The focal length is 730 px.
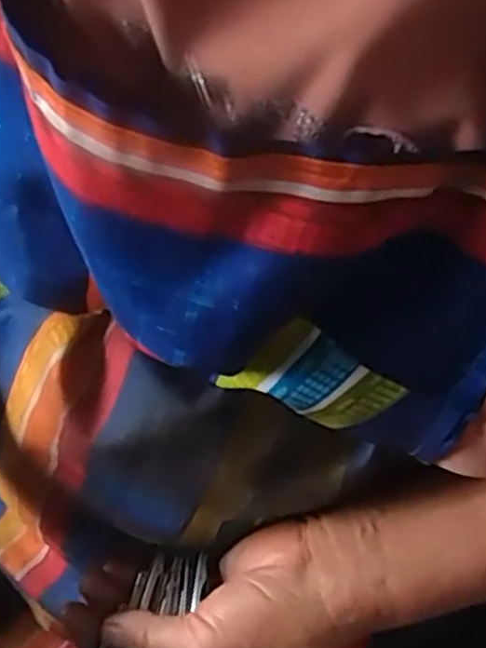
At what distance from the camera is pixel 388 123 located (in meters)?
0.183

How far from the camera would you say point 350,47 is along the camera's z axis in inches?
6.61

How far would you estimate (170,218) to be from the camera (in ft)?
0.600

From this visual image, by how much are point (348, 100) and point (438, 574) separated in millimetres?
199

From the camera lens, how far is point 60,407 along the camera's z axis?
0.953 ft

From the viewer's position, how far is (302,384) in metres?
0.232

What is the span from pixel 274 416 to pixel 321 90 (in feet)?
0.469

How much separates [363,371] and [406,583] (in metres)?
0.114

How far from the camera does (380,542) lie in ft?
1.006

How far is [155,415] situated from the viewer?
283 millimetres

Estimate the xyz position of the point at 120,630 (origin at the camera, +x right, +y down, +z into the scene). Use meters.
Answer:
(-0.055, 0.137, 0.313)

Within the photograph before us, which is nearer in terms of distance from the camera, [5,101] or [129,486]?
[5,101]

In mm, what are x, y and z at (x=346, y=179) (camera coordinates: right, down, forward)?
(22, -32, 174)

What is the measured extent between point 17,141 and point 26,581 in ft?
0.940

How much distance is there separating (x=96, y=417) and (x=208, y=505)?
60 millimetres

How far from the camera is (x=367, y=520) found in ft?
1.031

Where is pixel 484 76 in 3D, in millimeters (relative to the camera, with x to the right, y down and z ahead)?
(52, -54, 176)

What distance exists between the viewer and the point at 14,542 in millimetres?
414

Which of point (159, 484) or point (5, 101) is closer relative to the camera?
point (5, 101)
